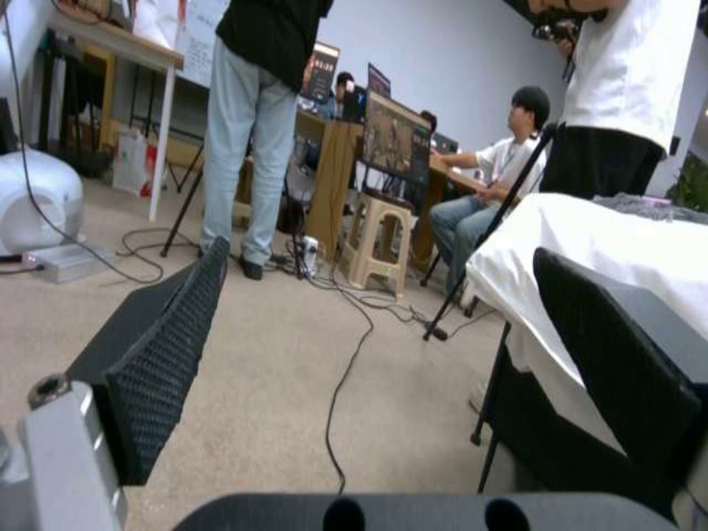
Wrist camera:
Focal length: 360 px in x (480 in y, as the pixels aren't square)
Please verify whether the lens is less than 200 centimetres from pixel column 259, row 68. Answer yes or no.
Yes

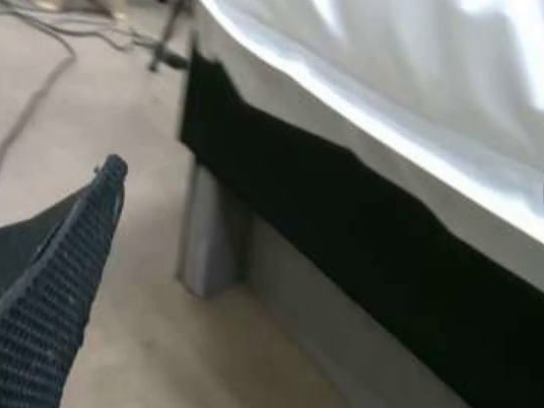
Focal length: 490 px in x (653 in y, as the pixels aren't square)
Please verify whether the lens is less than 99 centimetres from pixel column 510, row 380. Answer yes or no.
Yes

